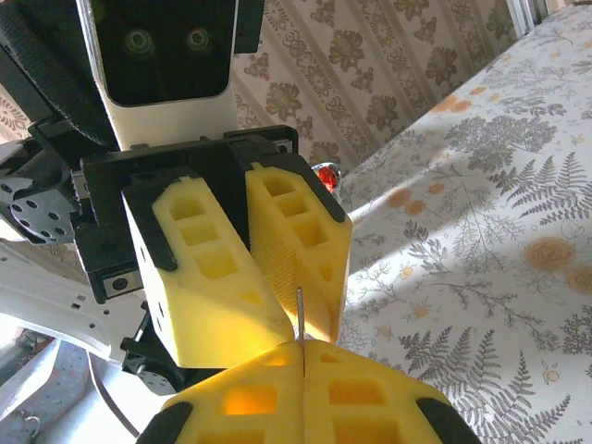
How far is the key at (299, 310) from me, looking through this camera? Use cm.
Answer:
10.6 cm.
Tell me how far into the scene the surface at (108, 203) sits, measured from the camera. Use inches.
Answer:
5.1 in.
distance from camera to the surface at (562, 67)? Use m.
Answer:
0.504 m.
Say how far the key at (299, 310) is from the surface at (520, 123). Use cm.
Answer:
50.1 cm.
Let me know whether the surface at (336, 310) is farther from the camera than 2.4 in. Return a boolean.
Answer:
True
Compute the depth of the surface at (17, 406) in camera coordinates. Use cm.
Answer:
62.1 cm.
